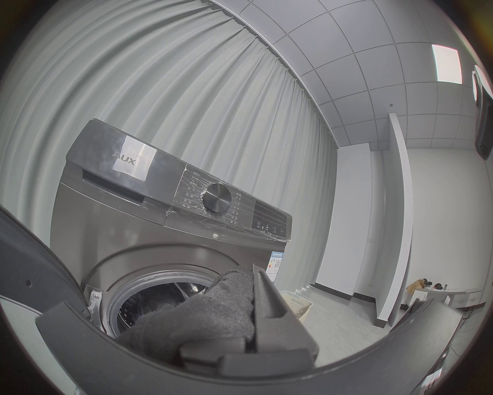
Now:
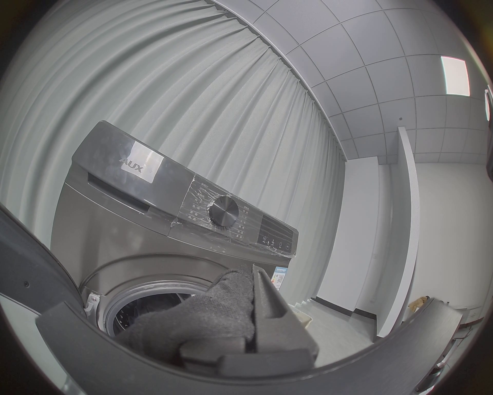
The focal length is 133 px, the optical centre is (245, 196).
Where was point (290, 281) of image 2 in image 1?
[287, 268]
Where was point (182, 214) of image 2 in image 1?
[176, 202]
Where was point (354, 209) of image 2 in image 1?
[348, 195]
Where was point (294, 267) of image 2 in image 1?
[291, 254]
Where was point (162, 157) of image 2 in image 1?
[155, 150]
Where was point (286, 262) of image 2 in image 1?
[282, 246]
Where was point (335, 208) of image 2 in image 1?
[328, 195]
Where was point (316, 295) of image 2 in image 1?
[315, 281]
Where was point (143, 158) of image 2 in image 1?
[136, 151]
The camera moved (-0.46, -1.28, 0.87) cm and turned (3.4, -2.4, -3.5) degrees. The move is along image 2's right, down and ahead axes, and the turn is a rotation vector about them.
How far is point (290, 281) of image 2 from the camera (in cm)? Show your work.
Match in image 1: (287, 268)
Lens distortion: too large to triangulate
Depth ≈ 129.7 cm
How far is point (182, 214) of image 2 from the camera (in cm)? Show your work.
Match in image 1: (176, 202)
Lens distortion: small
Corrected for the turn = (176, 202) rotated by (-3.4, 2.4, 3.5) degrees = (182, 206)
Shift in y = 206 − 214 = -8 px, too small to triangulate
Depth ≈ 21.5 cm
